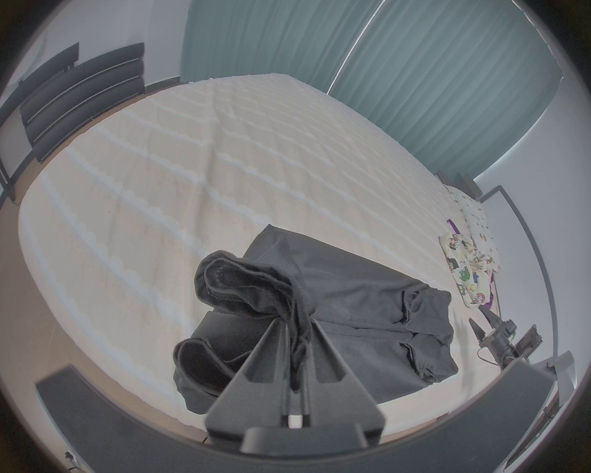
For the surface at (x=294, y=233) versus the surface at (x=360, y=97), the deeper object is the surface at (x=360, y=97).
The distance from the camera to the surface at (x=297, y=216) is nine inches.
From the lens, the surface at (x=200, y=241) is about seven inches away.
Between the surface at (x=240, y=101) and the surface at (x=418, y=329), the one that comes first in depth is the surface at (x=418, y=329).
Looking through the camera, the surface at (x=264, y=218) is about eight inches away.
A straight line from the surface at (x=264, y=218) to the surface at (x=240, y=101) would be sixteen inches long.
